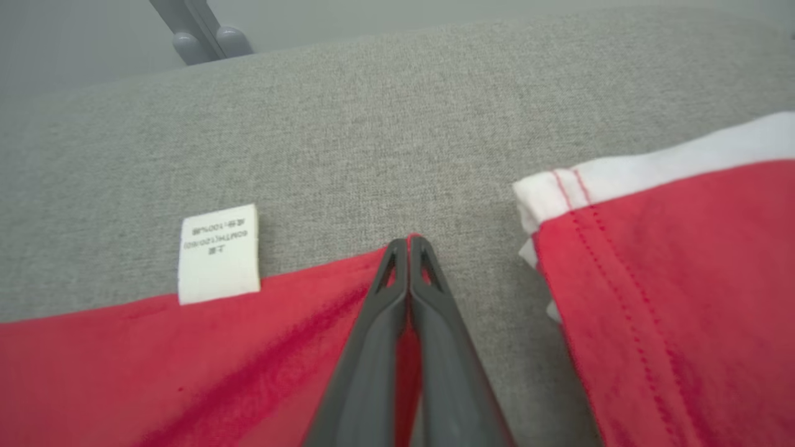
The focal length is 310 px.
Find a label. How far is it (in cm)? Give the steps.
Location: (219, 254)
Edges: (210, 212), (225, 297)
Size in pixels = √((225 − 210)² + (297 − 212)²) = 86 px
Real size ≈ 3.2 cm
Distance from the camera = focal length × real size ÷ size in pixels = 310 × 3.2 ÷ 86 = 11.5 cm
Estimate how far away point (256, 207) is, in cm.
12.4
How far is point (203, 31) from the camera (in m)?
0.42
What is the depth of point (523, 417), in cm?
8.7
